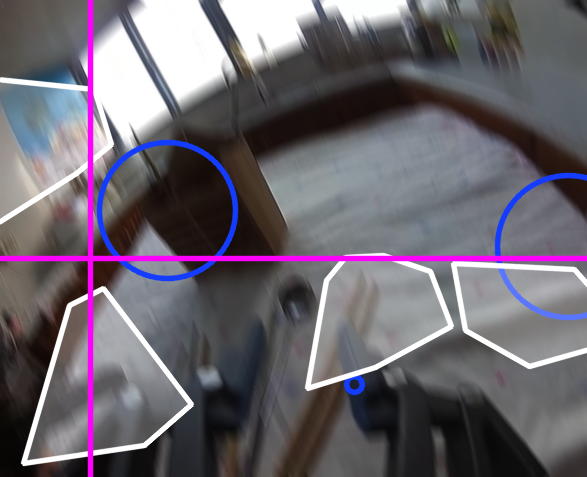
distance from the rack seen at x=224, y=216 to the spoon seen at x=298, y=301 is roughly 12.7 centimetres
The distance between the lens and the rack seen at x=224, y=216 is 29.1 centimetres.
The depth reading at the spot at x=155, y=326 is 31.7 centimetres.
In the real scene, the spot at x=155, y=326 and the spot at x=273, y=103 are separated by 144.0 centimetres, point to point.
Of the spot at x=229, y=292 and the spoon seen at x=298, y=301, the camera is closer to the spoon seen at x=298, y=301.
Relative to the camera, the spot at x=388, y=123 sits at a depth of 49.7 centimetres.
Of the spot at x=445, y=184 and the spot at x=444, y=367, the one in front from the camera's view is the spot at x=444, y=367.
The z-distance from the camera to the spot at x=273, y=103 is 143.0 centimetres.
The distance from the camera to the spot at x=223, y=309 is 28.6 centimetres.
